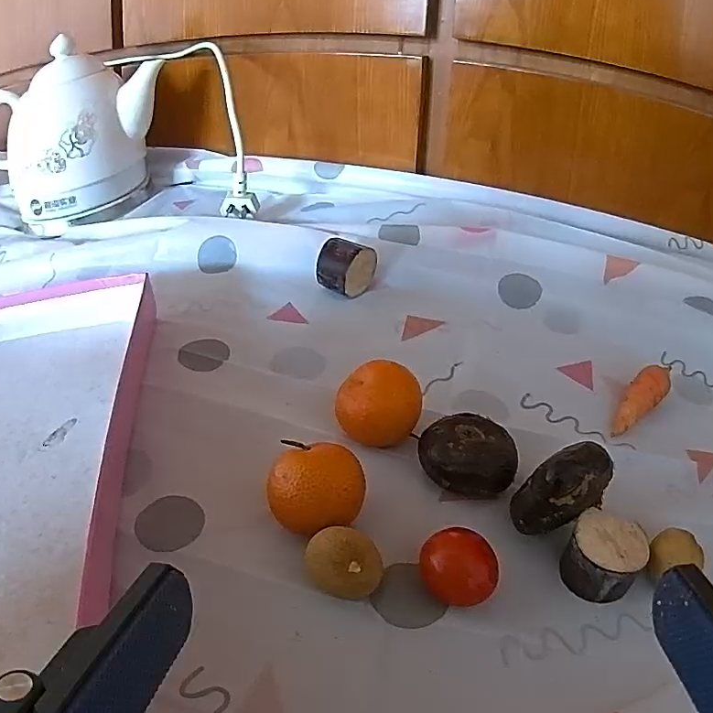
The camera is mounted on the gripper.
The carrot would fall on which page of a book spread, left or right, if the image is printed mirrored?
Left

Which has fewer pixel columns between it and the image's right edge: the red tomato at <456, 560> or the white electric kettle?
The red tomato

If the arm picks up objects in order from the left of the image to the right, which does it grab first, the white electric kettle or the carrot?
The white electric kettle

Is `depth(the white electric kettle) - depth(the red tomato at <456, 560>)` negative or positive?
Positive

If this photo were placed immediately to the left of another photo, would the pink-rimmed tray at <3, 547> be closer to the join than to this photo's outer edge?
No

